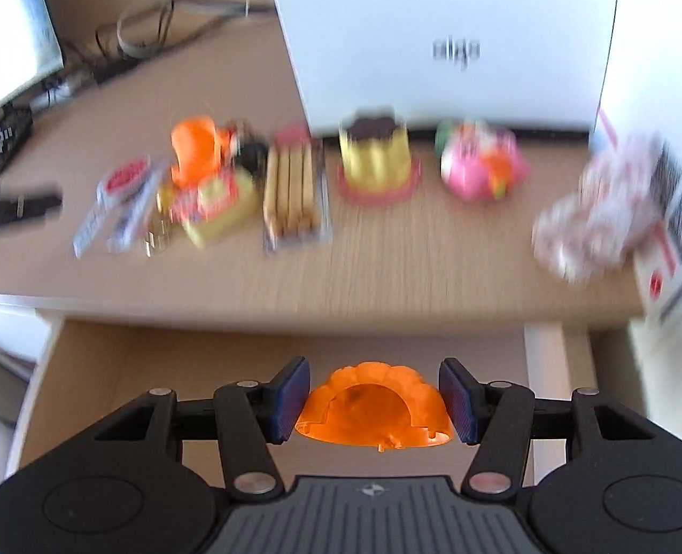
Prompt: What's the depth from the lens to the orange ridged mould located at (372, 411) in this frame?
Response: About 0.123 metres.

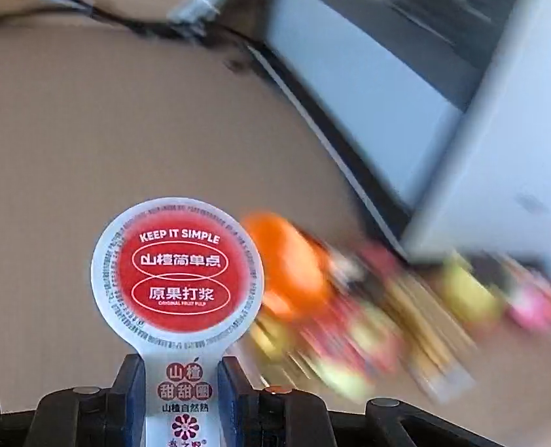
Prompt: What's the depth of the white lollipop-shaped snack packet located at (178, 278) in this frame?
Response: About 0.127 metres.

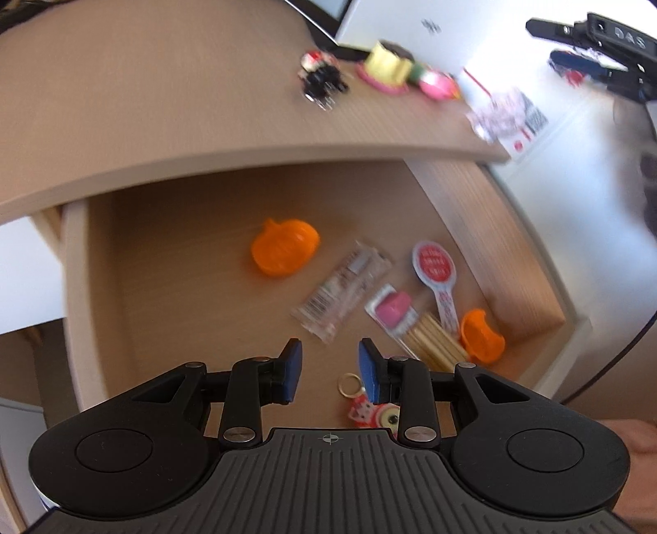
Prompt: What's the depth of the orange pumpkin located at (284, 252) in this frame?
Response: About 0.286 metres.

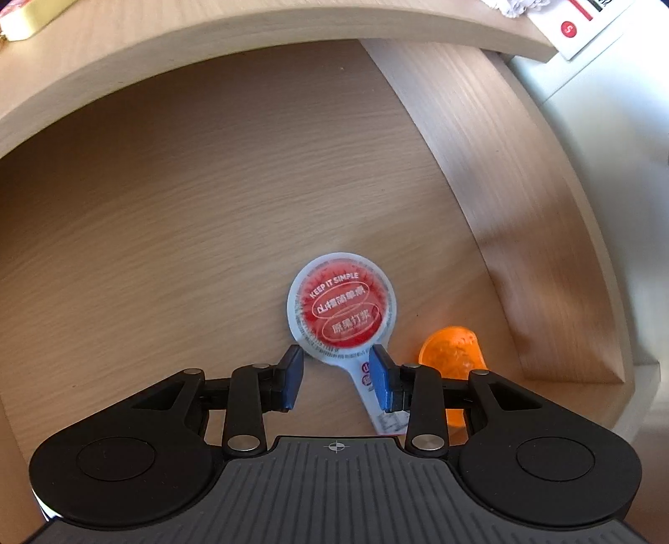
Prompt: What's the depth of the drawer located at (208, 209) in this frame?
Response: About 0.168 metres.

